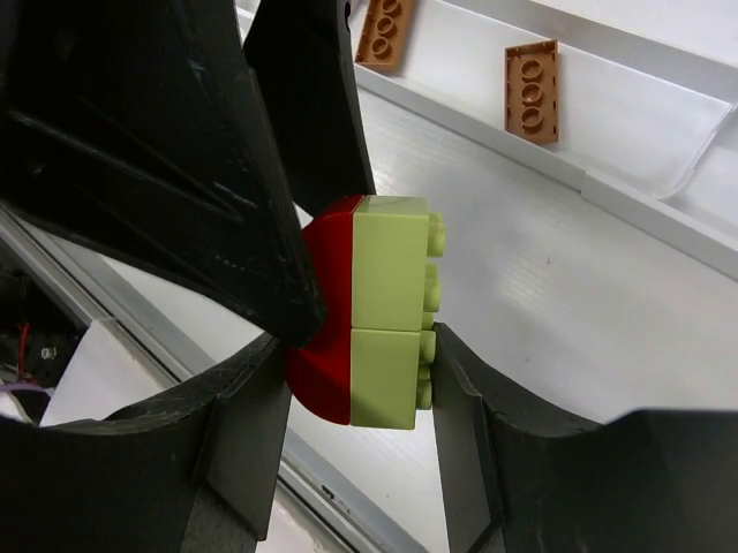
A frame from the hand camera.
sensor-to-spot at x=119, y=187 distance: 10 centimetres
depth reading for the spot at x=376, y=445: 30 centimetres
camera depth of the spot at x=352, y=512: 30 centimetres
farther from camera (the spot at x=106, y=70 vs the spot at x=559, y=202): the spot at x=559, y=202
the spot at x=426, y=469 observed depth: 29 centimetres
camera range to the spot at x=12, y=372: 43 centimetres
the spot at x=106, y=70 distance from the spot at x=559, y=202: 25 centimetres
